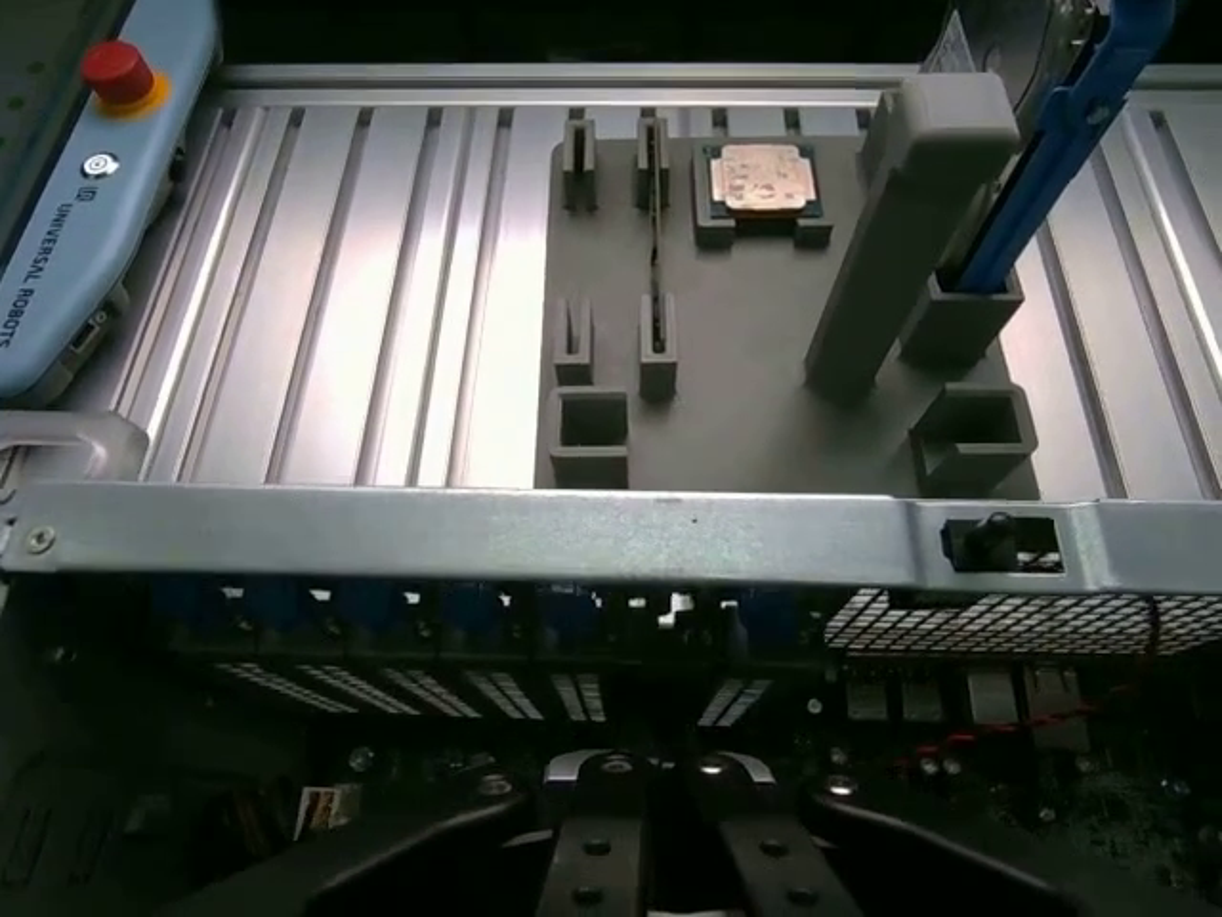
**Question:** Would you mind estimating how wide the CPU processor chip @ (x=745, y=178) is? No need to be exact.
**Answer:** roughly 53 millimeters

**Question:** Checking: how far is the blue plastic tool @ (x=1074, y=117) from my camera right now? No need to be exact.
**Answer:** Depth: 236 millimeters.

